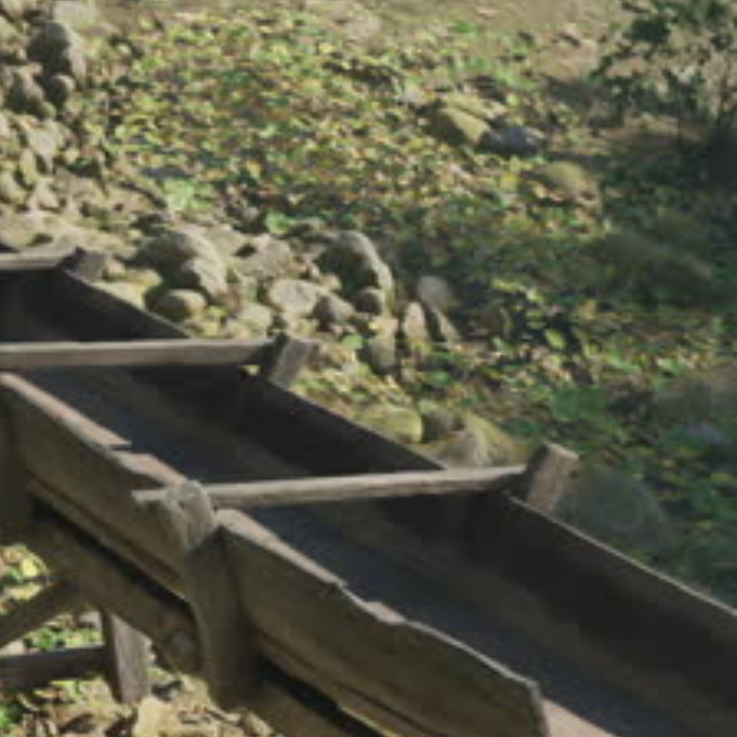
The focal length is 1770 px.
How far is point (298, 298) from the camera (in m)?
9.945
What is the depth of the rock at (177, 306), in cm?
932.0
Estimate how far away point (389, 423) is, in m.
8.992
